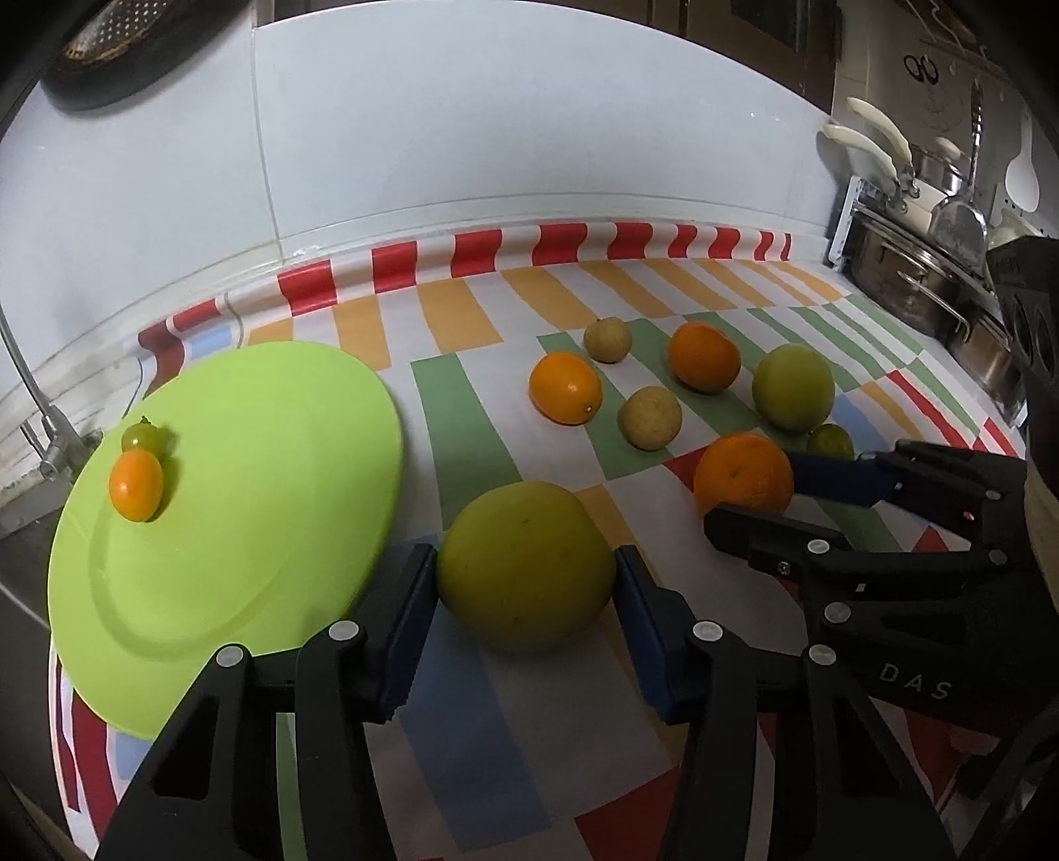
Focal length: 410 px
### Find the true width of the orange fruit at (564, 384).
approximately 3.3cm

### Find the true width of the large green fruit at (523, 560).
approximately 4.4cm

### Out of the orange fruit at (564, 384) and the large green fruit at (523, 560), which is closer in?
the large green fruit

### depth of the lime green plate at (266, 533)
approximately 13.9cm

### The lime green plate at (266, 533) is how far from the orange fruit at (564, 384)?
approximately 14.3cm

